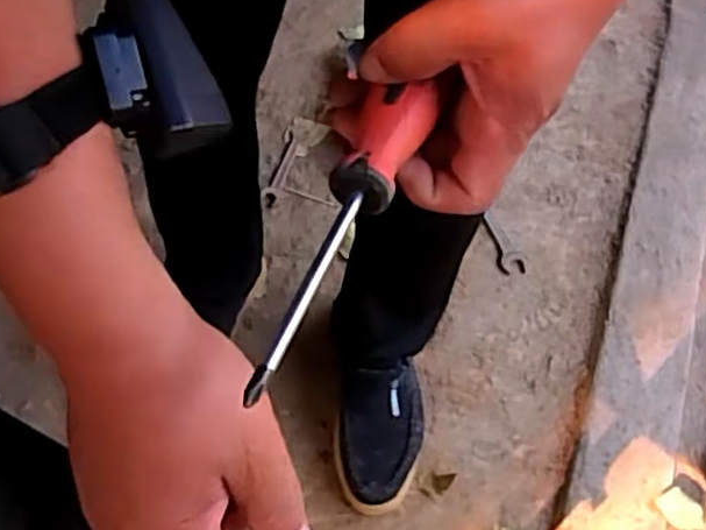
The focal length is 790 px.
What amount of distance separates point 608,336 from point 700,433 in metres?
0.15

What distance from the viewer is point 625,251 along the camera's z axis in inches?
42.59

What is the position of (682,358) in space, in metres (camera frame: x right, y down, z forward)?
(0.416, 0.116, 1.006)

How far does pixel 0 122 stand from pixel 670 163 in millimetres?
1066

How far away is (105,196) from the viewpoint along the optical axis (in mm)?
287

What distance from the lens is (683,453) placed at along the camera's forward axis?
3.100ft

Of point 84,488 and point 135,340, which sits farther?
point 84,488

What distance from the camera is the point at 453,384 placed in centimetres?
101.3

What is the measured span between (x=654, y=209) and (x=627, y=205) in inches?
1.44

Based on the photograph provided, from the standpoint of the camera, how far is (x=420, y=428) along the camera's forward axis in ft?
3.16

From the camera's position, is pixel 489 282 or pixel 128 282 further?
pixel 489 282

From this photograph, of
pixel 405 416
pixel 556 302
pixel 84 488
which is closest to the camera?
pixel 84 488

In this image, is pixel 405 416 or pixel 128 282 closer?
pixel 128 282

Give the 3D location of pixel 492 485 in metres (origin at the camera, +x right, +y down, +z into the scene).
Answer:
(0.163, 0.254, 0.944)

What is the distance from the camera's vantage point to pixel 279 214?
112.2cm

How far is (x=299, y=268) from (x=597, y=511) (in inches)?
18.80

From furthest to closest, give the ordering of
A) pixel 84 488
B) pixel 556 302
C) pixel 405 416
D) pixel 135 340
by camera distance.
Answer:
pixel 556 302 → pixel 405 416 → pixel 84 488 → pixel 135 340

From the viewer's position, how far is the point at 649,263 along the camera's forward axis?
1072 mm

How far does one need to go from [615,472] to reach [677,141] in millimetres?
520

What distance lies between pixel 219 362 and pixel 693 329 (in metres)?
0.88

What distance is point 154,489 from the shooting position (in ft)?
0.95

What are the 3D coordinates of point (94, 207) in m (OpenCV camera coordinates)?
(-0.092, -0.021, 0.284)

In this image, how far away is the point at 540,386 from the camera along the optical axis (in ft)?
3.30
